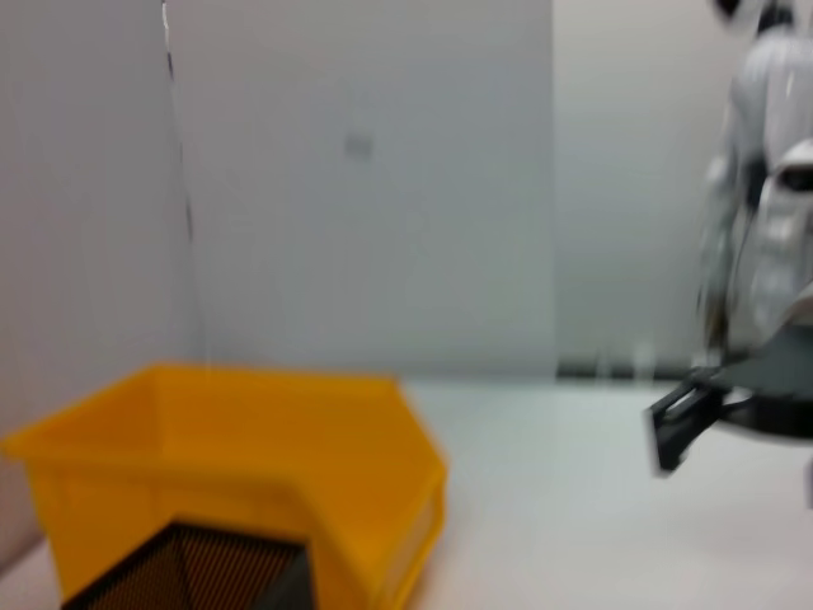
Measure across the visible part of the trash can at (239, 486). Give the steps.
Real span ~ 23.5 cm
Endpoints: (29, 477), (443, 496)
Apparent span = sqrt((443 - 29)**2 + (496 - 477)**2) = 414 px
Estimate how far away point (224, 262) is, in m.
0.86
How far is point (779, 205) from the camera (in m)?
1.68
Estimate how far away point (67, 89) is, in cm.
61.5
